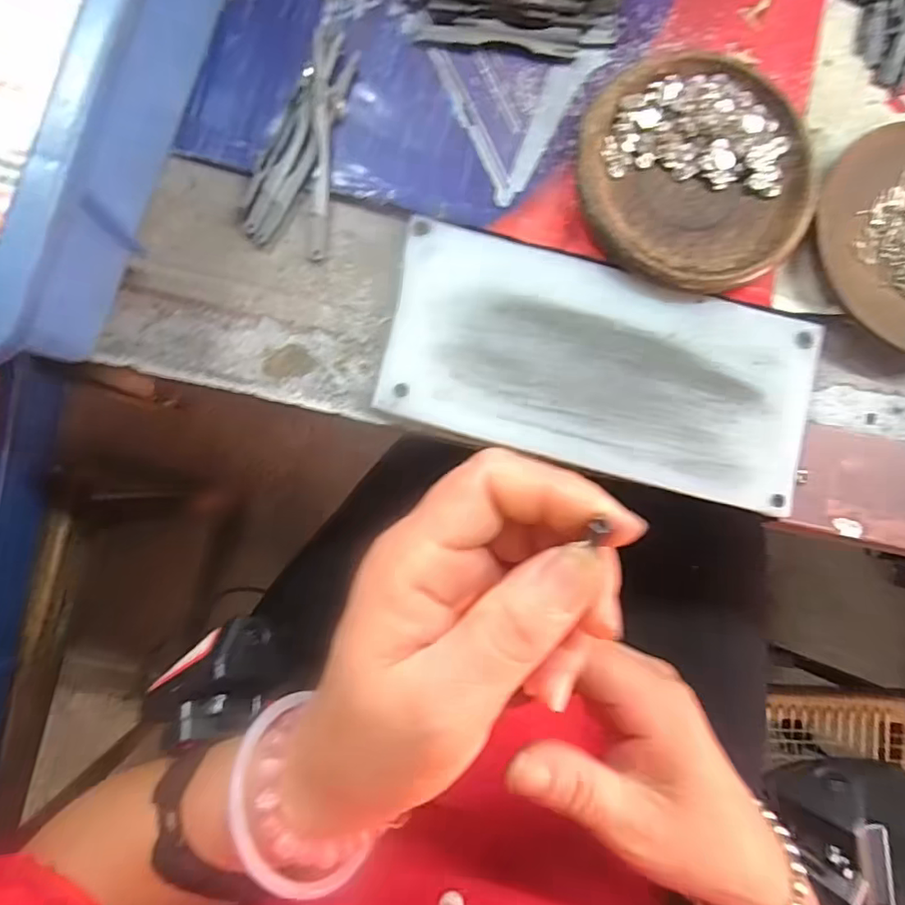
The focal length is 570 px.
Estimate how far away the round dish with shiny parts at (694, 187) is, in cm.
27.2
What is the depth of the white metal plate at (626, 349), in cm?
26.6
